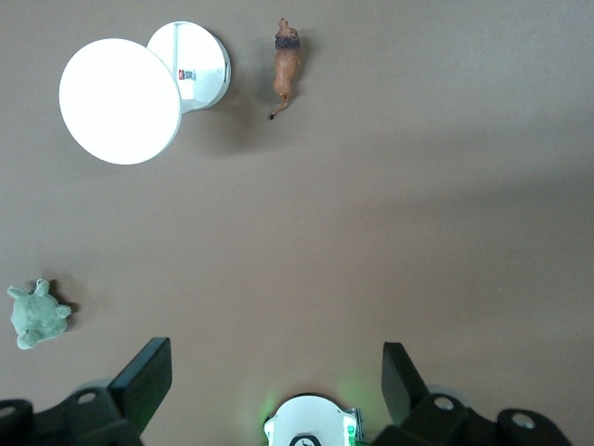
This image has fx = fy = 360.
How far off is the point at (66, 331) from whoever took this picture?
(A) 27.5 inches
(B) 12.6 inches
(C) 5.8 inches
(A) 27.5 inches
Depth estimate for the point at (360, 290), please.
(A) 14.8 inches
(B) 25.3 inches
(B) 25.3 inches
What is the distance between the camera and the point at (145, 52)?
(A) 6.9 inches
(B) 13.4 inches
(B) 13.4 inches
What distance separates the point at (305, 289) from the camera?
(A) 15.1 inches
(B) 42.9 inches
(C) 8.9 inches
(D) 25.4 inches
(D) 25.4 inches
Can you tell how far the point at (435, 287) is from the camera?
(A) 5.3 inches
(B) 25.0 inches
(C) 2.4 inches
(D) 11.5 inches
(B) 25.0 inches
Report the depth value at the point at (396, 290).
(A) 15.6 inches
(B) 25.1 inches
(B) 25.1 inches
